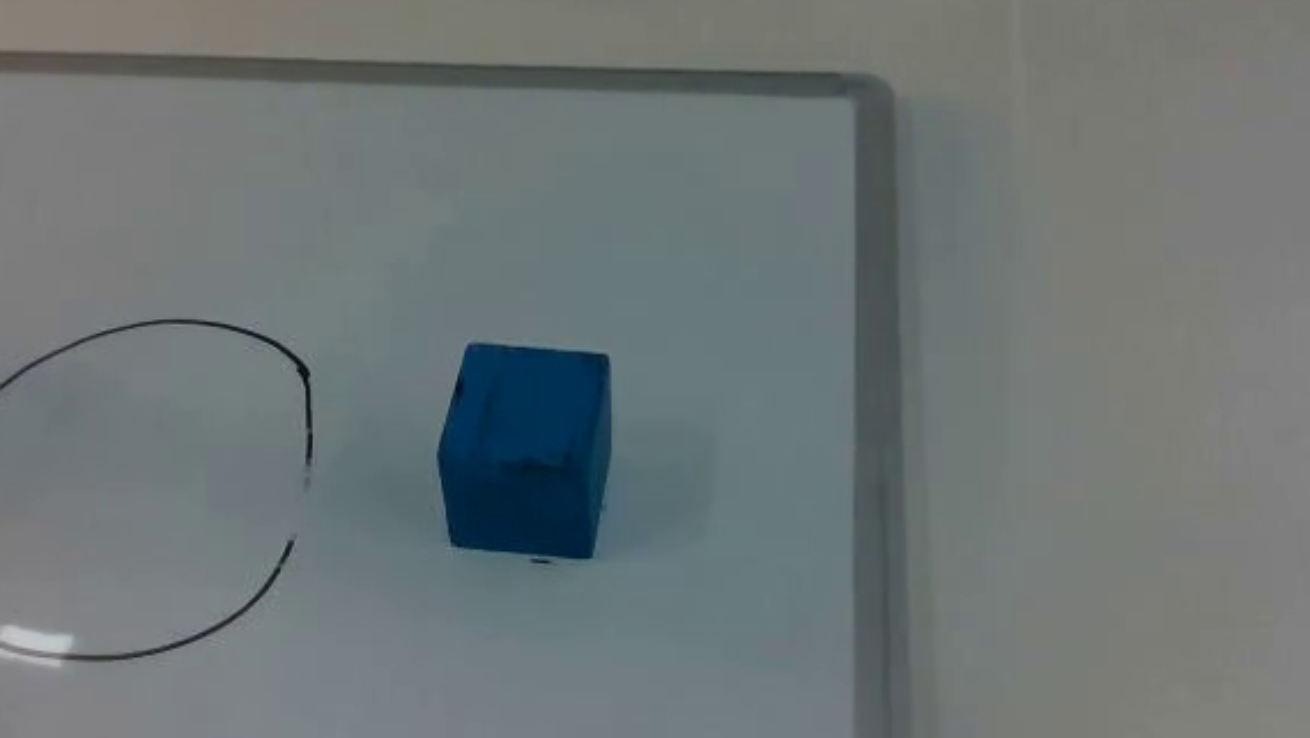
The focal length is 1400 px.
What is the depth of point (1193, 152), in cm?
58.7
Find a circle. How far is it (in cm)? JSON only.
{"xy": [104, 488], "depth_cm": 49.7}
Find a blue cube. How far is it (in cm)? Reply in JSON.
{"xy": [525, 449], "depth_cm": 43.0}
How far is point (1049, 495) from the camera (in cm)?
47.7
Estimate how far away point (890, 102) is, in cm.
61.3
